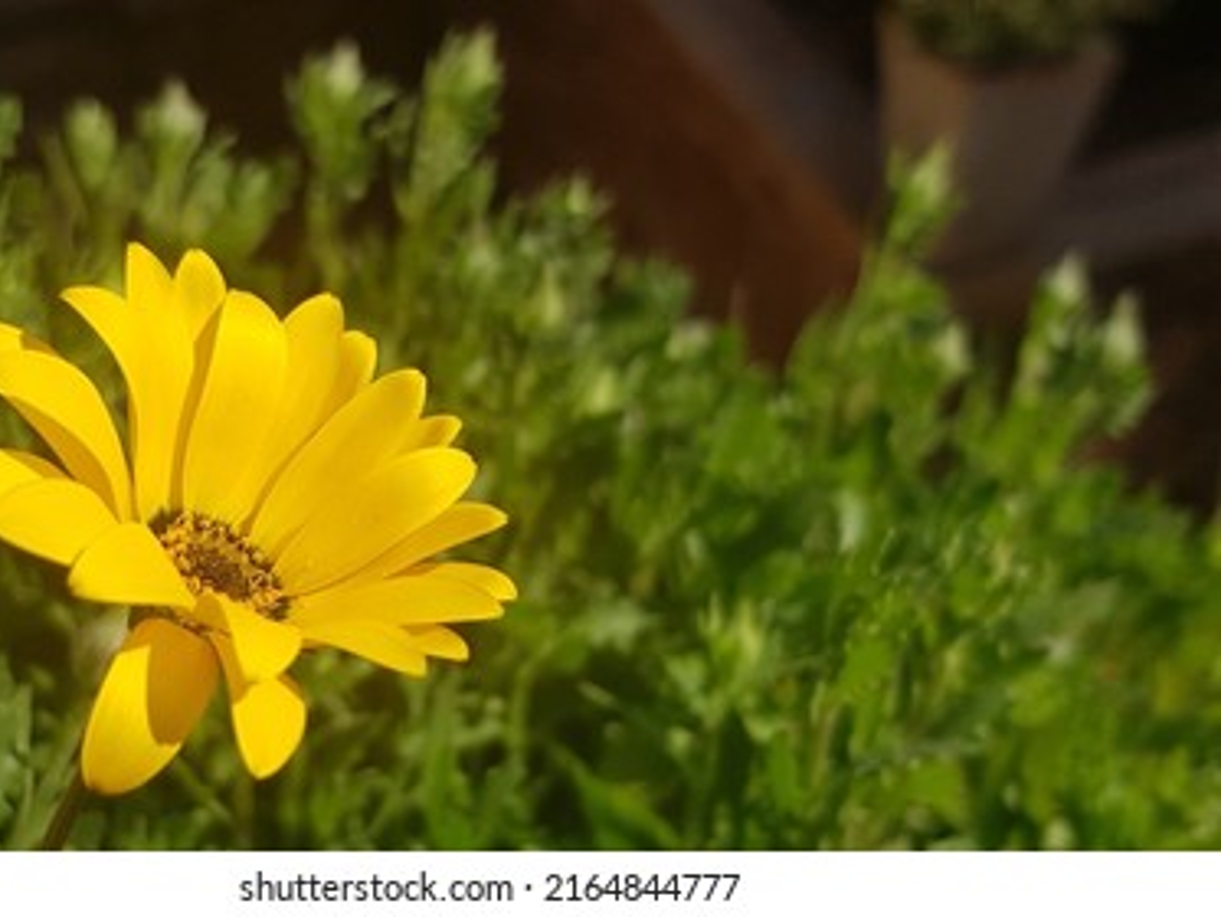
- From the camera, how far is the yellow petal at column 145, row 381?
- I'd estimate 14.1in.
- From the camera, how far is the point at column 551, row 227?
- I'd estimate 19.2in.
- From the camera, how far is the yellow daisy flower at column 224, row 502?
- I'd estimate 14.3in.
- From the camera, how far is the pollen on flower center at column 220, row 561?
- I'd estimate 14.4in.
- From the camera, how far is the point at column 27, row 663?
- I'd estimate 17.1in.
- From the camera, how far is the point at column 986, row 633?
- I'd estimate 17.4in.
